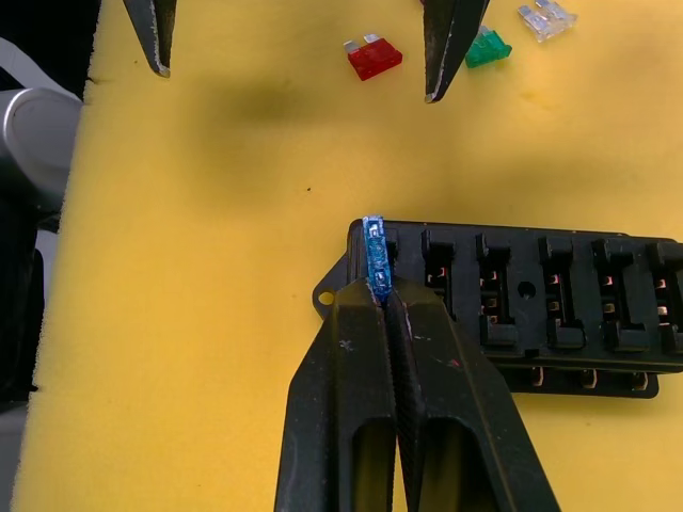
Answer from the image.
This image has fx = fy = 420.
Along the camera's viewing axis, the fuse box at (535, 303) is 108 millimeters out.
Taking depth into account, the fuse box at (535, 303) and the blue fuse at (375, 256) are 44 millimeters apart.
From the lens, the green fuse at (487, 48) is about 161 millimeters away.
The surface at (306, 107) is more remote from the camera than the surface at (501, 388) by 91 millimeters.
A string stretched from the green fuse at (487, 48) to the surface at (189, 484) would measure 184 millimeters.
